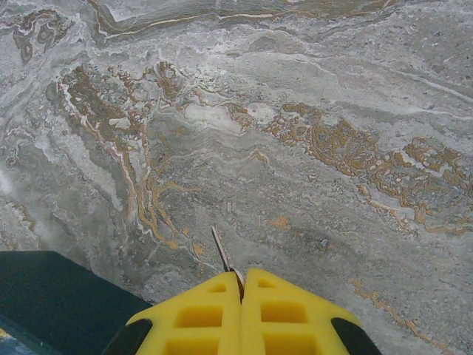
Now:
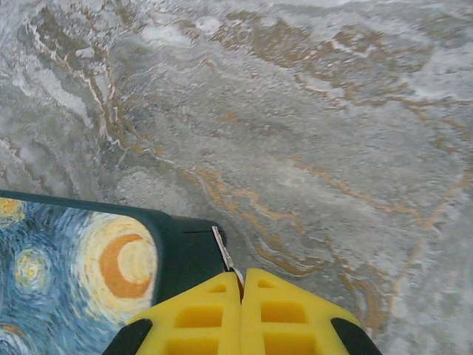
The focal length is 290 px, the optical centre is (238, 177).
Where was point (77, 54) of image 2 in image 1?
[111, 123]
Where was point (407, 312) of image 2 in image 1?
out of view
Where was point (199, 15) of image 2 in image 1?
[251, 101]
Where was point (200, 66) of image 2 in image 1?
[250, 158]
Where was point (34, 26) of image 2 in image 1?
[65, 86]
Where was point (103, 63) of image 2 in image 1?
[139, 138]
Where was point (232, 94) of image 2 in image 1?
[286, 197]
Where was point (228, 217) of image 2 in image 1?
hidden
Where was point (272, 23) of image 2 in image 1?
[333, 122]
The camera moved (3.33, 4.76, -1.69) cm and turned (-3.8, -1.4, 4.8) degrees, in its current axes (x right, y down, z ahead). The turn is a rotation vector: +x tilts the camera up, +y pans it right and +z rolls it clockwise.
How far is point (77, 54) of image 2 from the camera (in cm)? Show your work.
In image 1: (111, 123)
Lens distortion: small
Corrected for the turn = (111, 123) rotated by (3.8, 1.4, -4.8) degrees = (113, 114)
Parallax in y = 114 - 54 = 60 px
Pixels from centre = 114 - 177 = -63 px
Depth = (focal length × move down - pixels from centre × move ahead) / parallax = (290 × 4.76 - (-63) × (-1.69)) / 60 = (1380.4 - 106.47) / 60 = 1273.93 / 60 = 21.2 cm
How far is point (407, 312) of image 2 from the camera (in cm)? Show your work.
In image 1: out of view, so can't triangulate
Depth ≈ 13.3 cm
